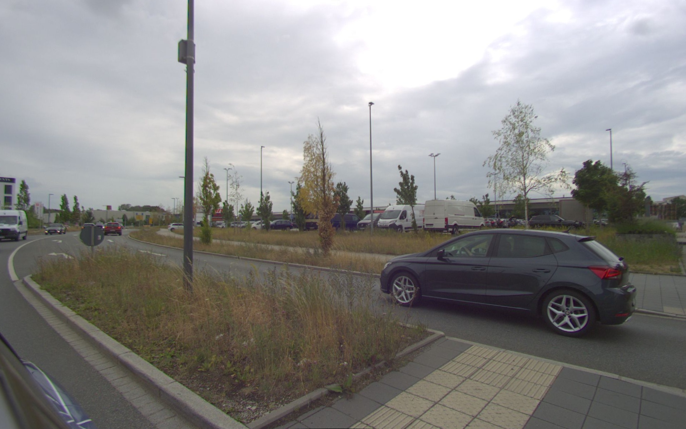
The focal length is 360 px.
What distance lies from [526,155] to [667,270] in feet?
41.8

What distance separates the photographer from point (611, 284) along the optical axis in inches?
176

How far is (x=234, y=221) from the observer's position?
33.9 meters

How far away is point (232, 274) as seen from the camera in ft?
34.7

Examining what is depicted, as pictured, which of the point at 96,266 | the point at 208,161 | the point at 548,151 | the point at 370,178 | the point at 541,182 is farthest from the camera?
the point at 370,178

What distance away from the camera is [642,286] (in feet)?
14.1

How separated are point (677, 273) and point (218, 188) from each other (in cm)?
2105

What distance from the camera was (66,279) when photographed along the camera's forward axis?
7528 mm

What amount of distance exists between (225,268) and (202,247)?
757 cm

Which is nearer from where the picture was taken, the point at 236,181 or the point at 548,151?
the point at 548,151

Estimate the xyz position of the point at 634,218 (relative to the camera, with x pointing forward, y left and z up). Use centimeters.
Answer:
(1905, -1585, -27)

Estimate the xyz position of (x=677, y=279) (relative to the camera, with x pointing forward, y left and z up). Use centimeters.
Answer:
(412, -392, -74)

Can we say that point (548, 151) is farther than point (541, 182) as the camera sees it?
Yes

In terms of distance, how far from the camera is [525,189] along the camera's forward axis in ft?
50.9

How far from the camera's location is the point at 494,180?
17.0 m

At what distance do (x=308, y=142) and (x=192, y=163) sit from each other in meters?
19.2

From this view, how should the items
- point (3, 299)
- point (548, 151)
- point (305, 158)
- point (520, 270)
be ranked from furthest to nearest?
point (305, 158)
point (548, 151)
point (3, 299)
point (520, 270)

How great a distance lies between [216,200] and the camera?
867 inches

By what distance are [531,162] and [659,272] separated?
12895 mm

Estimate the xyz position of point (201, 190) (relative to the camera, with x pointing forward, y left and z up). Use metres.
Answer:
(21.64, 8.25, 1.35)

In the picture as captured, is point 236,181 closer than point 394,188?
No

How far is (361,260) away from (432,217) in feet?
45.3

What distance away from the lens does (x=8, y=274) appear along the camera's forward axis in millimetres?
10262
